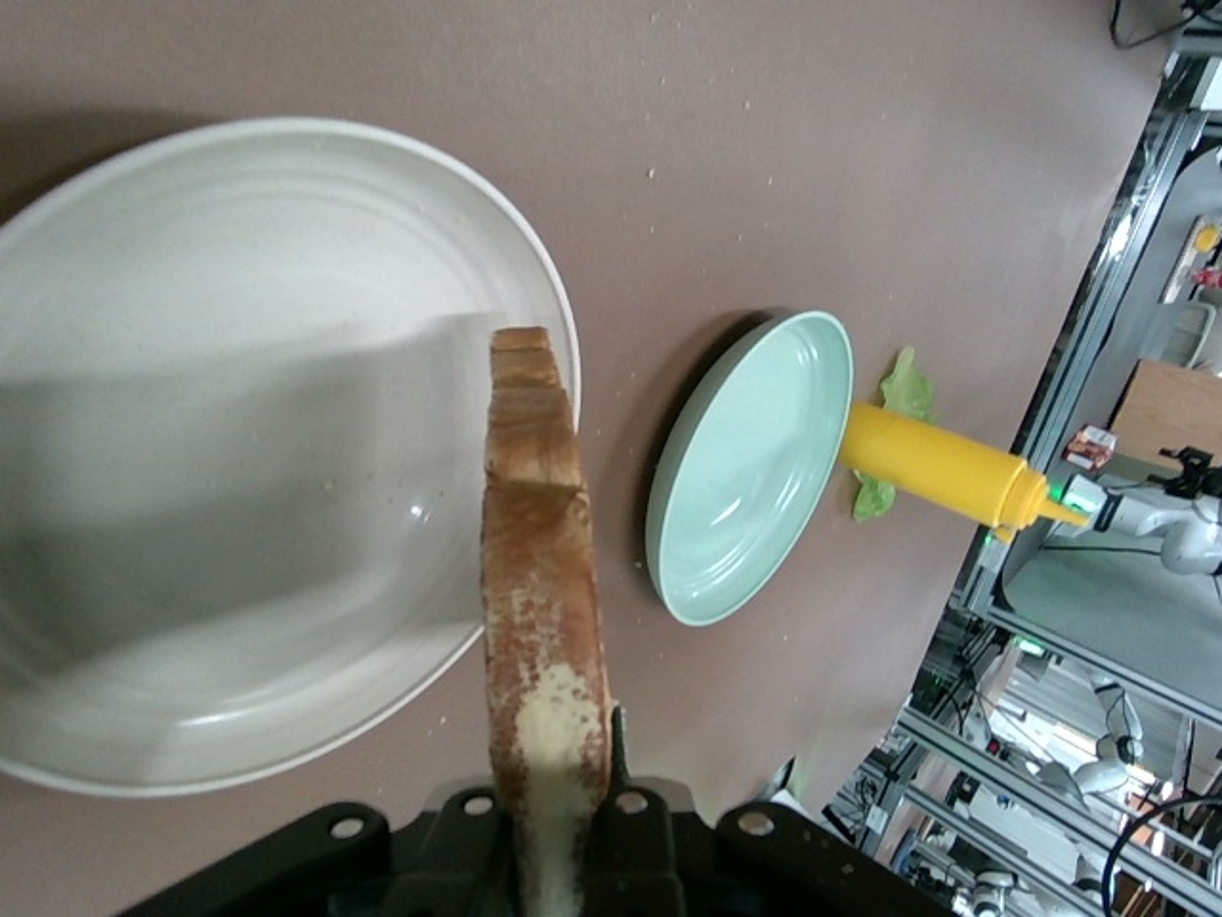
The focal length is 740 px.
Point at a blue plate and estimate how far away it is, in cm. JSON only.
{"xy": [749, 457], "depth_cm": 47.5}
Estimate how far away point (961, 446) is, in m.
0.516
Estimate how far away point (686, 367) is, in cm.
38.8
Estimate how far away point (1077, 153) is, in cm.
85.4
